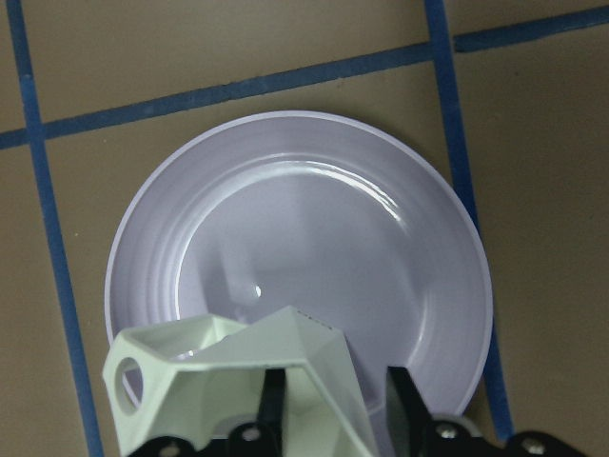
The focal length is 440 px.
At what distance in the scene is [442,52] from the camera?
23.1 centimetres

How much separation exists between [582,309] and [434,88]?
0.462ft

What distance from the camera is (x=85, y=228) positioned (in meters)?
0.260

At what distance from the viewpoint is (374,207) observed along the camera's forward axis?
0.755 feet

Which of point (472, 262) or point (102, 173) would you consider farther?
point (102, 173)

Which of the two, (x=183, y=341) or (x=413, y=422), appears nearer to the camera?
(x=413, y=422)

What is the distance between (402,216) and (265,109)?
96 mm

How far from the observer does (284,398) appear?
132 mm

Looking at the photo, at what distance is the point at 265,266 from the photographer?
0.244 meters

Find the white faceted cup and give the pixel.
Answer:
(238, 376)

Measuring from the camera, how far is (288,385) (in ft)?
0.521

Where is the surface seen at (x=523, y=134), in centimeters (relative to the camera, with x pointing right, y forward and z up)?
(11.2, 22.9, 4.9)

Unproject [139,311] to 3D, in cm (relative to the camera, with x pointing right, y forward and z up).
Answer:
(-9.4, 24.5, -4.7)

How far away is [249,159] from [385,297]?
103mm

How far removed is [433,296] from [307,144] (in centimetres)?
10.2

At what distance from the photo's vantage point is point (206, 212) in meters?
0.244

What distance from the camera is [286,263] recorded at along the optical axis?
0.242 m

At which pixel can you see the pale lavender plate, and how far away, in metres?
(314, 228), 0.239 metres
